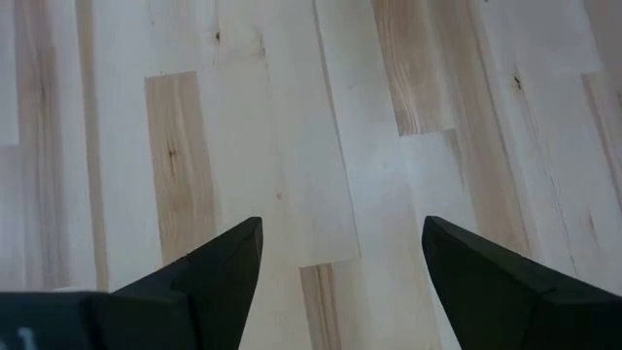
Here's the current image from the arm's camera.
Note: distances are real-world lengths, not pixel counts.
> Please compute the straight-line distance between the spot at x=568, y=278 and the spot at x=242, y=77.
0.222 m
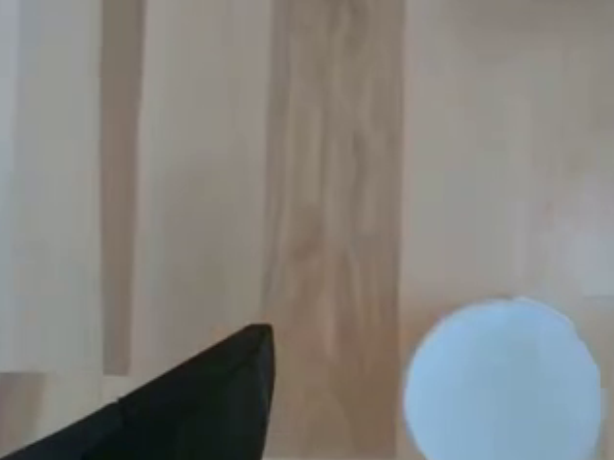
> Please compute the straight-line distance between the spot at x=166, y=177 and the spot at x=35, y=144.
0.046 m
